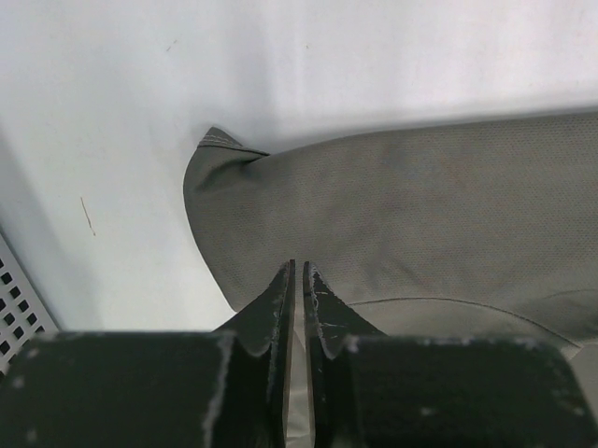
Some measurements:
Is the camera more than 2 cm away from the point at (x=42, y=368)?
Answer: yes
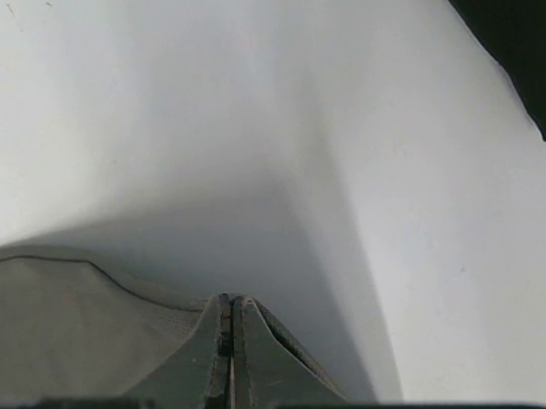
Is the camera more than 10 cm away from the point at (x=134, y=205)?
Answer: yes
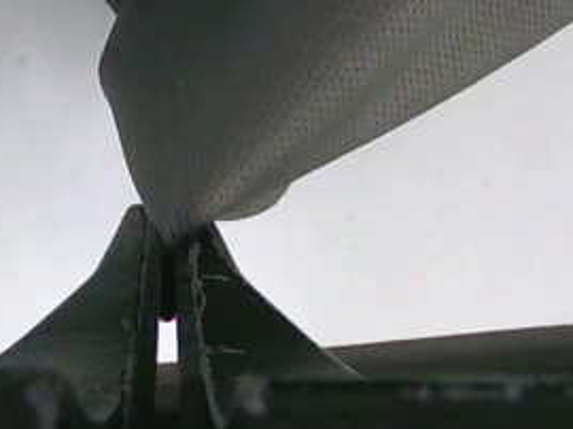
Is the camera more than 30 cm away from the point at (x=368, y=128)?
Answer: no
